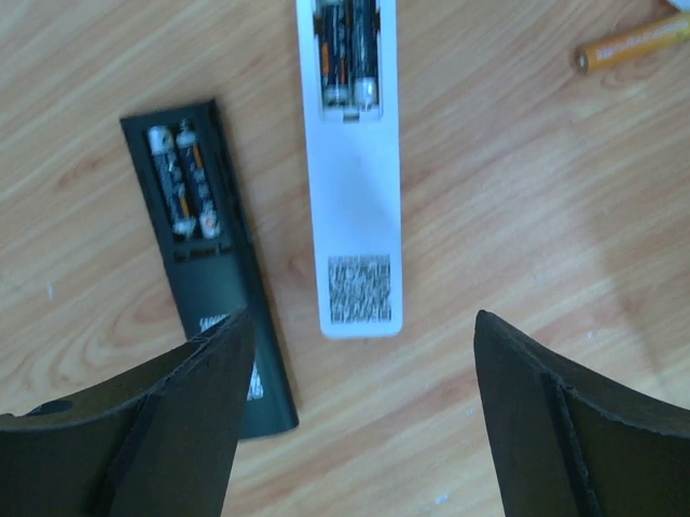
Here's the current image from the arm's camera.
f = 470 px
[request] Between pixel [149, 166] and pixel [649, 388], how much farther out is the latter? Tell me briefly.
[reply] About 3.2 cm further away.
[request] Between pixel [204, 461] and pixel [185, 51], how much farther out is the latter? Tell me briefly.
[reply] About 8.6 cm further away.
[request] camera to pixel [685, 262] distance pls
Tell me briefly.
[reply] 20.4 cm.
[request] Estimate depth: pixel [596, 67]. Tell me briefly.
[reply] Estimated at 17.8 cm.
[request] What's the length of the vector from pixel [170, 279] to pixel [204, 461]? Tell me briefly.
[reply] About 11.2 cm apart.
